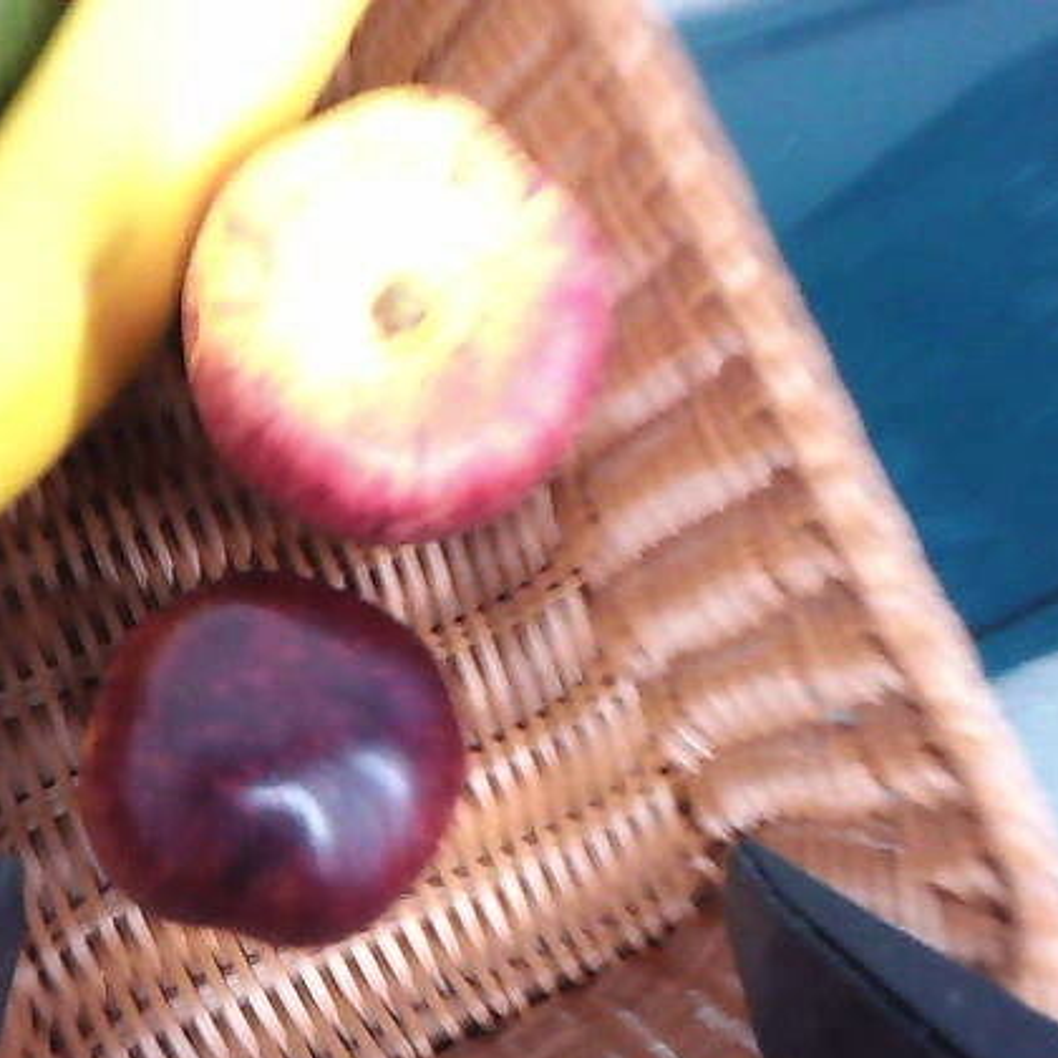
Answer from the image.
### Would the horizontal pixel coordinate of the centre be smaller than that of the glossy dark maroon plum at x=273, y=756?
no

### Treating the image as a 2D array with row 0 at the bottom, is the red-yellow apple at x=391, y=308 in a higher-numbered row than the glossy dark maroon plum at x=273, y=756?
yes

